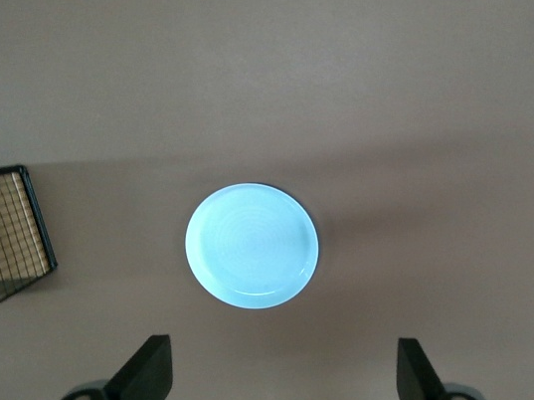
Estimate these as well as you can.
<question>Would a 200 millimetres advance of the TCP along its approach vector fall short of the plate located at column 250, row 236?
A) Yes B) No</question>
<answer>A)</answer>
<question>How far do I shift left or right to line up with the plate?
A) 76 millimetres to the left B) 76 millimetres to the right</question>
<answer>A)</answer>
